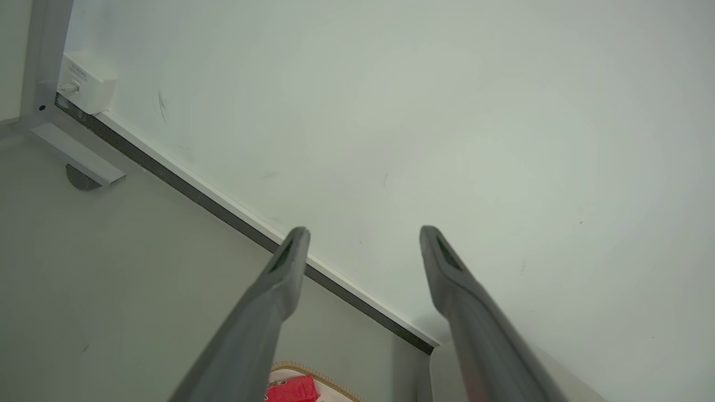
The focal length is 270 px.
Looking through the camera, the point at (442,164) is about 57.6 cm away.
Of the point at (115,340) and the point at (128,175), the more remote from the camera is the point at (128,175).
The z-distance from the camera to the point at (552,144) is 53.1 cm.
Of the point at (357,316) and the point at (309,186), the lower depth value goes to the point at (309,186).
